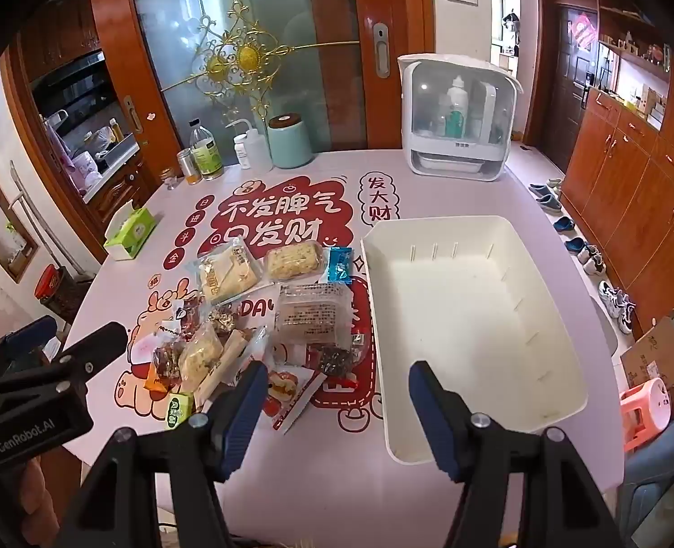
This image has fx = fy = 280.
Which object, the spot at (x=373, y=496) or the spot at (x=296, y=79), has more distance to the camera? The spot at (x=296, y=79)
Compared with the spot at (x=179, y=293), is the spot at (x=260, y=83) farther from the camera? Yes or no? Yes
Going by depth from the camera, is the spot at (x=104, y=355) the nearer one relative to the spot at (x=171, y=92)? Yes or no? Yes
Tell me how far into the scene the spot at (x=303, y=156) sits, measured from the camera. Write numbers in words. Sixty-seven centimetres
